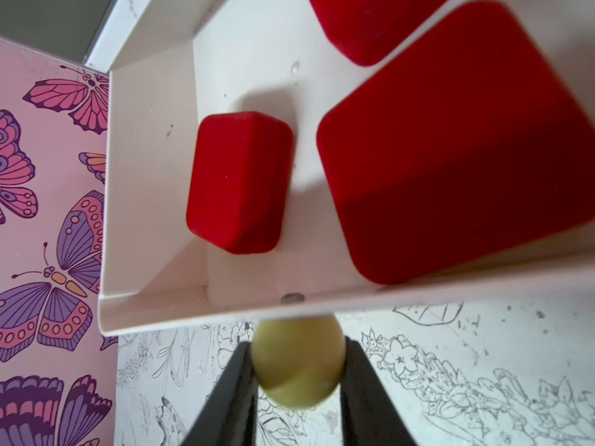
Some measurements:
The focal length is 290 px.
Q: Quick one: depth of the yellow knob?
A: ~7.5 cm
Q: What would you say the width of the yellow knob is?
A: ~2.5 cm
